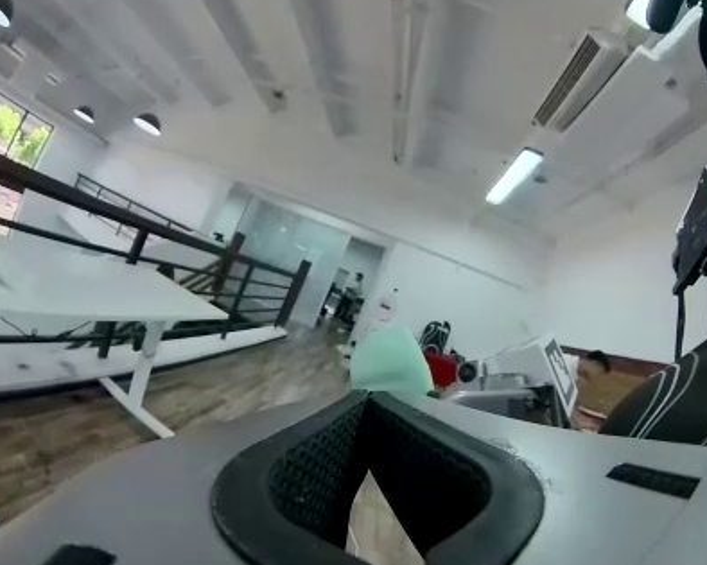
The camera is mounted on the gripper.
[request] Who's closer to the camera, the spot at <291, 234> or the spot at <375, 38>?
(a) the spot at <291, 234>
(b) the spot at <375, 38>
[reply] (b)
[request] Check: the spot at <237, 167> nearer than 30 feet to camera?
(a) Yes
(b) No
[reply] (a)
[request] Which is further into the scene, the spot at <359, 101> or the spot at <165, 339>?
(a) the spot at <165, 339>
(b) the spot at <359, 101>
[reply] (b)
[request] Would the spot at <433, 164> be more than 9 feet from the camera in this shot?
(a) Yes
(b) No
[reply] (a)
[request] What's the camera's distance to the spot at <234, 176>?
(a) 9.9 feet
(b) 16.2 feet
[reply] (b)
